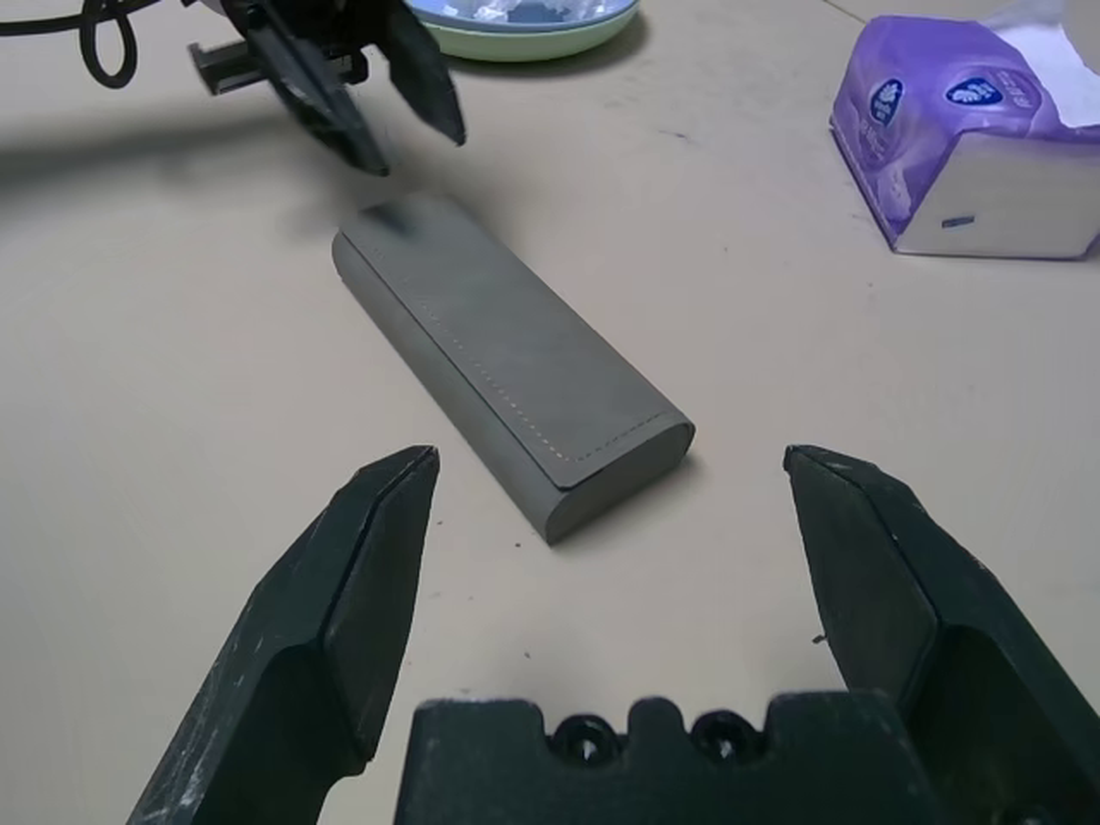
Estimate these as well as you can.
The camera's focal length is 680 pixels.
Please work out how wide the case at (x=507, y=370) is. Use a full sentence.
Side to side, the width of the case at (x=507, y=370) is about 5.6 centimetres.

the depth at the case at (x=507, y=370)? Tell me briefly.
The depth at the case at (x=507, y=370) is 21.5 centimetres.

